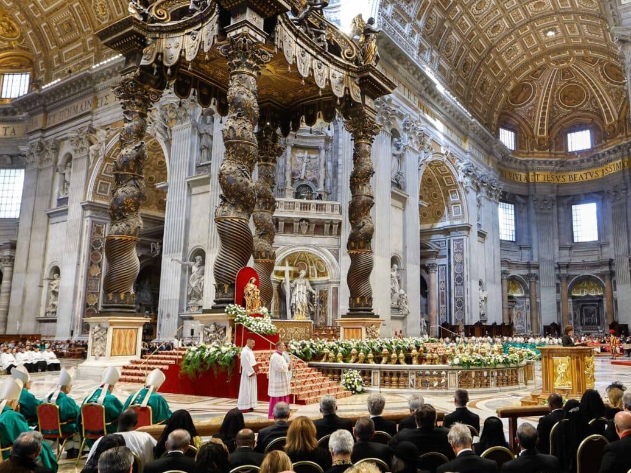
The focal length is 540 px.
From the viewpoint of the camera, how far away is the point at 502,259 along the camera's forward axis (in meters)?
30.9

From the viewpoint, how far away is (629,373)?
12.3 metres

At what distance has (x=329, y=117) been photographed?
40.6 feet

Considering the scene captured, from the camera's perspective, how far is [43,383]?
13150 millimetres

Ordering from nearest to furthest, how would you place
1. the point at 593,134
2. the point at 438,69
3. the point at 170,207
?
the point at 170,207 → the point at 438,69 → the point at 593,134

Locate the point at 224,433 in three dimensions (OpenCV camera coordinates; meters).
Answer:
(-0.65, 1.52, 4.35)

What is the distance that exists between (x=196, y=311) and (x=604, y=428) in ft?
54.5

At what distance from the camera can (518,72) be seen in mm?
31717

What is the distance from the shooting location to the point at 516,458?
325cm

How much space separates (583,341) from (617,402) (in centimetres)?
1925

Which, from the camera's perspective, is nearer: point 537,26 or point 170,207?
point 170,207

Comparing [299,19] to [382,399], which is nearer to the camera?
[382,399]

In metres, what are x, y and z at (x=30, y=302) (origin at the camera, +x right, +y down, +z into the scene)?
(-11.40, 2.81, 25.41)

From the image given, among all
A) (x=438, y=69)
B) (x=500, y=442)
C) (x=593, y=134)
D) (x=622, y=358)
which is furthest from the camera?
(x=593, y=134)

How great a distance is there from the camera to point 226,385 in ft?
30.7

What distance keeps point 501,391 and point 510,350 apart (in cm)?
150

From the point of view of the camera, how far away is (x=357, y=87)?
11.5m

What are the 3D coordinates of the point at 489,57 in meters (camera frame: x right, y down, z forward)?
(9.98, -10.18, 29.83)

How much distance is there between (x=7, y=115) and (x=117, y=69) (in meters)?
8.47

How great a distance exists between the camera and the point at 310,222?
20029mm

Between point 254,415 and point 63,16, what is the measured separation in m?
24.2

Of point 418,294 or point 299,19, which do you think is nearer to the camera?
point 299,19

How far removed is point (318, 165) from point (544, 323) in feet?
60.8
